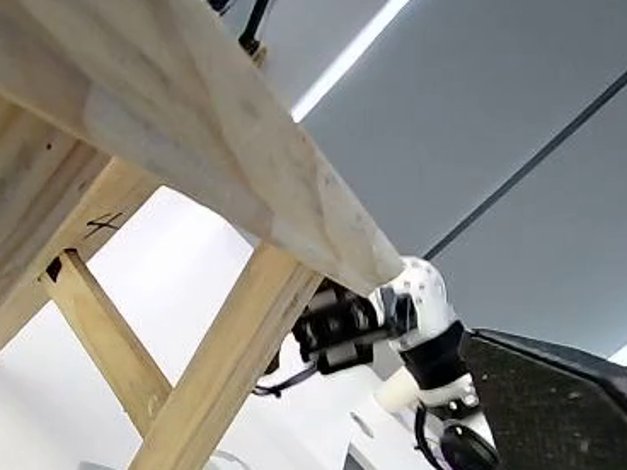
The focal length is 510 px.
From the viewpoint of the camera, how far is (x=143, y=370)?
0.818 feet

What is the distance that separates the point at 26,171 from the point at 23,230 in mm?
17

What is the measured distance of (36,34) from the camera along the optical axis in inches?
2.66

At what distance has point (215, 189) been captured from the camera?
10.9 centimetres

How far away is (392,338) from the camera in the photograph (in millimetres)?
404

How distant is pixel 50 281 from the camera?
0.919 feet

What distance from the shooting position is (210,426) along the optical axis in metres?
0.205

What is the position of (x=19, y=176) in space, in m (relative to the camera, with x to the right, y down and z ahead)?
(-0.056, -0.012, 0.093)

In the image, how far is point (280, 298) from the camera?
0.197 metres

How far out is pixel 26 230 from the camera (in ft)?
0.341

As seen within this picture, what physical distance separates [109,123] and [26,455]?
0.276 meters

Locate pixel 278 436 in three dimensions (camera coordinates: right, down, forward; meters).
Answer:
(-0.038, 0.231, 0.571)

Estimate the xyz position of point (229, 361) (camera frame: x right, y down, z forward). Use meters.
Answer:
(-0.033, 0.050, 0.196)

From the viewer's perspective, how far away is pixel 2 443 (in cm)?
26.3
